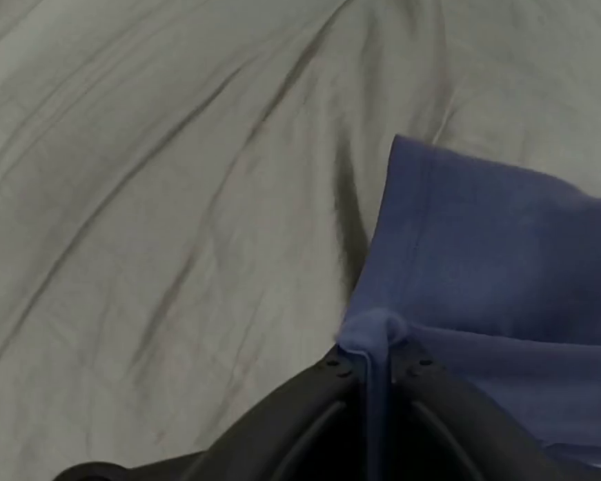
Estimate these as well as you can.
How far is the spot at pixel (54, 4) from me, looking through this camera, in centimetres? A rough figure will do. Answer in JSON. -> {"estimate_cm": 23}
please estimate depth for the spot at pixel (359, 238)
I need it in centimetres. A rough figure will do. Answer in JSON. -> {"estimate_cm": 17}
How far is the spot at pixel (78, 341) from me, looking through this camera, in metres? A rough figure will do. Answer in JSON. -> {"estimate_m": 0.15}
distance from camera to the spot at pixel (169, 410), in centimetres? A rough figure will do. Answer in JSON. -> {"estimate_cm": 14}
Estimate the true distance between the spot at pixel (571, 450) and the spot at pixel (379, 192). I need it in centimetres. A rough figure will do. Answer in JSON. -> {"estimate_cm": 14}
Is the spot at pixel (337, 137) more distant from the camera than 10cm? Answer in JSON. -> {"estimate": true}
